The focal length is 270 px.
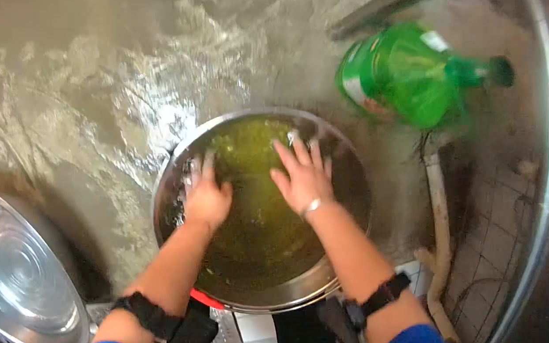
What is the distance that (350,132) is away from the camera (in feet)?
2.498

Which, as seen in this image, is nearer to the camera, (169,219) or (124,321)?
(124,321)

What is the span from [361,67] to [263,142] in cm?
26.9

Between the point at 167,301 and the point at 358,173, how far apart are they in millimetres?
332

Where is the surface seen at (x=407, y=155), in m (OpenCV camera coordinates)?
(0.418, -0.066, 0.775)

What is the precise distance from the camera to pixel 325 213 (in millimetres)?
378

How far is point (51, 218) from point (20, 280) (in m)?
0.309

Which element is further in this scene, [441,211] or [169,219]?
[441,211]

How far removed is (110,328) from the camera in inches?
7.18

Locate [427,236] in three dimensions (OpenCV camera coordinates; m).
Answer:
(0.563, 0.206, 0.844)

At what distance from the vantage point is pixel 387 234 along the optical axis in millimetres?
912

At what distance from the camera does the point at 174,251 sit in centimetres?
29.5

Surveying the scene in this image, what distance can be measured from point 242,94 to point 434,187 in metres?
0.622

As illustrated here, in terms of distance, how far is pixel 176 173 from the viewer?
418mm

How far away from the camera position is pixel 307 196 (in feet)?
1.295

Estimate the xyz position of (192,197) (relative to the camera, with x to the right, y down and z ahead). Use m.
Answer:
(-0.122, 0.038, 0.392)

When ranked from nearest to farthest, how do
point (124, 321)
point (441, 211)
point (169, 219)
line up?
point (124, 321), point (169, 219), point (441, 211)

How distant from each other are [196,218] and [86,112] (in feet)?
1.733

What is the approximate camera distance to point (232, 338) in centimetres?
85.6

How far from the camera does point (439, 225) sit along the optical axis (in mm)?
742

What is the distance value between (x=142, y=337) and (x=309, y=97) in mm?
645

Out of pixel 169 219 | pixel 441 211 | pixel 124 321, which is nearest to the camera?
pixel 124 321
